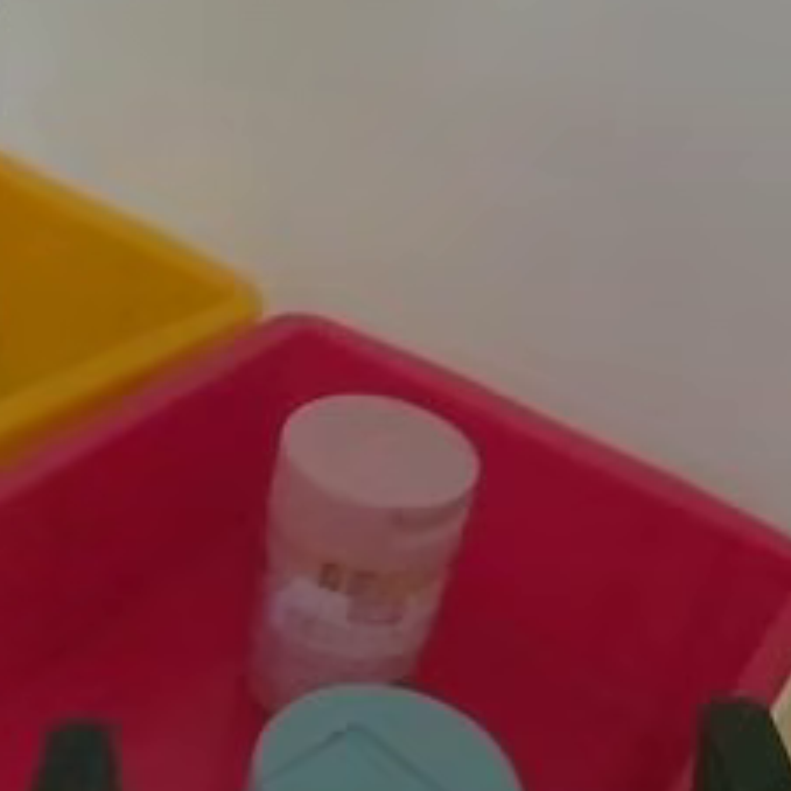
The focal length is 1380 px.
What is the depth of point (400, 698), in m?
0.266
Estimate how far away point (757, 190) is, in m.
0.436
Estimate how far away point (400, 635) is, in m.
0.348
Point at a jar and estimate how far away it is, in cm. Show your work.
Pixel: (372, 484)
Edge pixels: (268, 542), (447, 574)
Span in pixels = sqrt((447 - 268)^2 + (574 - 542)^2) = 182 px
Real span: about 4.5 cm
Depth = focal length * real span / span in pixels = 1380 * 4.5 / 182 = 34.1 cm
